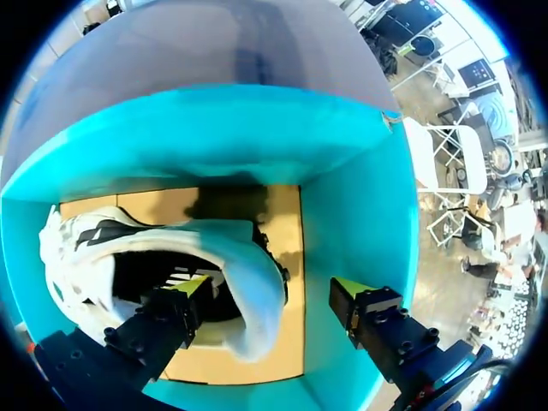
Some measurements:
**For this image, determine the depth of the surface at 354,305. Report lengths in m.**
0.065 m

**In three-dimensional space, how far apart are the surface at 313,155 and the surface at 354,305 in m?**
0.083 m

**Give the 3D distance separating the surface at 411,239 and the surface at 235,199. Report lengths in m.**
0.156 m

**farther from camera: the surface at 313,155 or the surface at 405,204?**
the surface at 313,155

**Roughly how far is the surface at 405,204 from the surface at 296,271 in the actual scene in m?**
0.148 m

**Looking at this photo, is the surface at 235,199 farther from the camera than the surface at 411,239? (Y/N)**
Y

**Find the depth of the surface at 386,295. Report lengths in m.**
0.062 m

